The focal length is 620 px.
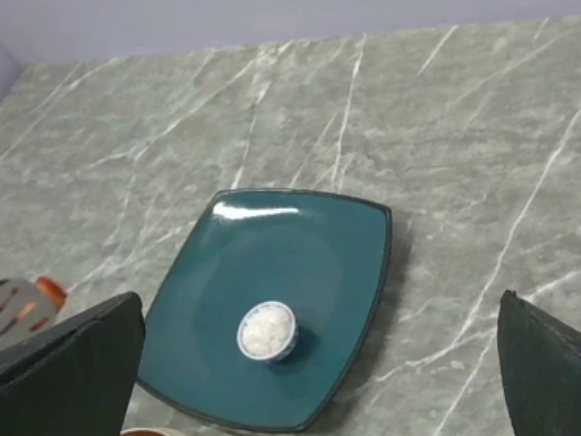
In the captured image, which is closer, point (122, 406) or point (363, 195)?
point (122, 406)

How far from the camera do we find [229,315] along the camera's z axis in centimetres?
46.8

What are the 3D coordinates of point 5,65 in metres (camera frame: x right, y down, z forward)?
(-0.403, -0.216, 0.914)

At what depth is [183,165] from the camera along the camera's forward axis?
0.616 metres

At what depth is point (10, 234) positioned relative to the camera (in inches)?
26.87

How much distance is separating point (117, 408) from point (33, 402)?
37 mm

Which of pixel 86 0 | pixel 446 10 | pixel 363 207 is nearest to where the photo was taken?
pixel 363 207

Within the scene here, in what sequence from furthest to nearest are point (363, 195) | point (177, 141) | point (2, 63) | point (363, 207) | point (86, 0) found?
1. point (2, 63)
2. point (86, 0)
3. point (177, 141)
4. point (363, 195)
5. point (363, 207)

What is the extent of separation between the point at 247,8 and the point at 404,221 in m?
0.323

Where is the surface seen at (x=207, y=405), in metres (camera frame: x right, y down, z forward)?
(-0.056, 0.128, 0.427)

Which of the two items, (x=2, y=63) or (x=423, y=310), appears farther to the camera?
(x=2, y=63)

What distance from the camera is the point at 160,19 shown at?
726 mm

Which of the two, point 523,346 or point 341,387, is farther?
point 341,387

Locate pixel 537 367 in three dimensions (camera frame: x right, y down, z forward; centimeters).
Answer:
(4.6, 2.8, 11.3)

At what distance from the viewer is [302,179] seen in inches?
21.01

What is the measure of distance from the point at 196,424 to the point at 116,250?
0.691ft

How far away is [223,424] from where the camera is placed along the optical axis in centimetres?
41.0

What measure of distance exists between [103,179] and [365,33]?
1.009ft

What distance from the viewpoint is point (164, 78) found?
725 millimetres

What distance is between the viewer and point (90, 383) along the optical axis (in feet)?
0.399

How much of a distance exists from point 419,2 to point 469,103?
4.92 inches

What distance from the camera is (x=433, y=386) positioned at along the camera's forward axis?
0.379 meters

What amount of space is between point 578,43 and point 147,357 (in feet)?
1.364
